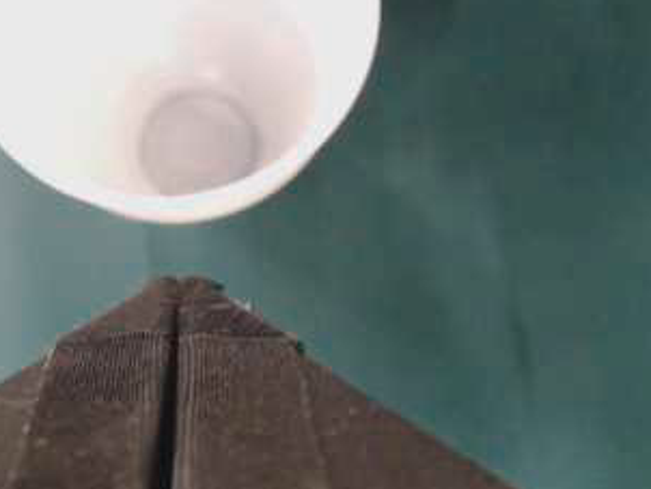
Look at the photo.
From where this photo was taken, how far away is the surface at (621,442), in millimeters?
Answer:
approx. 312 mm
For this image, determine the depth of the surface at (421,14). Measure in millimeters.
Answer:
approx. 341 mm
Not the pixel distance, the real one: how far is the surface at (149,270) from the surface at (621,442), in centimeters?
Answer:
approx. 11.3 cm
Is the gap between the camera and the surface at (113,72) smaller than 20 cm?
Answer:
no
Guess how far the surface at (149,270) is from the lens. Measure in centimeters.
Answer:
approx. 32.2 cm
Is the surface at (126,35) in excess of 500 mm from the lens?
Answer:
no
